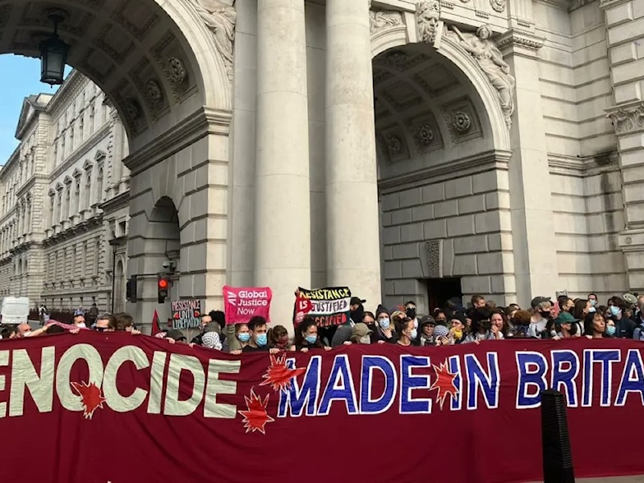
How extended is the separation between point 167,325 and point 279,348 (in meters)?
8.71

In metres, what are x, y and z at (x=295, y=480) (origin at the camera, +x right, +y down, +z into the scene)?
(-0.30, 2.68, 6.46)

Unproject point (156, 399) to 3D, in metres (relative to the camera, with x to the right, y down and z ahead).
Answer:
(-1.82, 1.74, 6.30)

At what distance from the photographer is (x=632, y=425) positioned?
773 centimetres

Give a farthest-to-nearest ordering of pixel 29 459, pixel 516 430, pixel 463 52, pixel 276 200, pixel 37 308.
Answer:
pixel 37 308 > pixel 463 52 > pixel 276 200 > pixel 516 430 > pixel 29 459

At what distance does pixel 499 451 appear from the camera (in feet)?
23.3

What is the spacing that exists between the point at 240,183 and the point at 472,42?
9.62 metres

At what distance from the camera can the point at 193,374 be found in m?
6.52

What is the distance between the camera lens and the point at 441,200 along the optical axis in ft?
66.1

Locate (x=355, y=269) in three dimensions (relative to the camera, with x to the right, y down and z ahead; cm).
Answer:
(77, 64, 1349)

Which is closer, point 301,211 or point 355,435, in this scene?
point 355,435

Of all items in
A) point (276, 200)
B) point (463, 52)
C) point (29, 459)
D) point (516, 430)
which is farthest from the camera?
point (463, 52)

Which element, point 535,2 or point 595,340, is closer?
point 595,340

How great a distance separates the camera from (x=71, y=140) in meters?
61.1

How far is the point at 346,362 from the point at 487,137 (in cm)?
1353

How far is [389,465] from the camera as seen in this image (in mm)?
6743

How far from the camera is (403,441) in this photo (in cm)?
685

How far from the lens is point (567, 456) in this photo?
5797mm

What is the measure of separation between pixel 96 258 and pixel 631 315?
148 feet

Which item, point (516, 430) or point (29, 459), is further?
point (516, 430)

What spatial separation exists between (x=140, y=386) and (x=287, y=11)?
10359 millimetres

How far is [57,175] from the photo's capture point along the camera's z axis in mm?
65997

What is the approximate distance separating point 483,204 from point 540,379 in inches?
466
